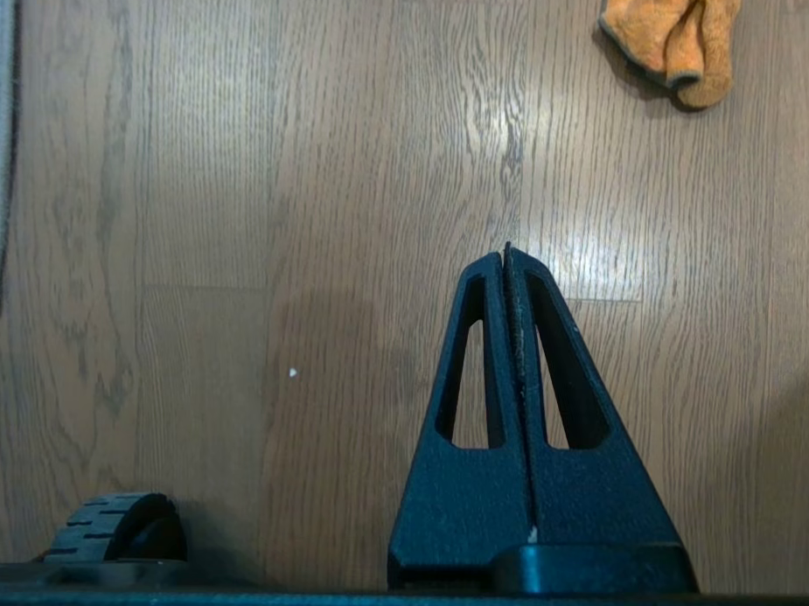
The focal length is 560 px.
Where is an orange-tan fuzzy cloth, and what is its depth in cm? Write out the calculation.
Position in the image: (668, 14)
Edges: (616, 41), (730, 41)
Size in pixels = 730 - 616 = 114 px
True size ≈ 10.3 cm
Distance = focal length * true size / size in pixels = 560 * 10.3 / 114 = 50.6 cm
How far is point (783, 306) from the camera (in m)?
0.543
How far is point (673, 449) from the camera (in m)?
0.555
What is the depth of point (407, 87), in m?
0.569
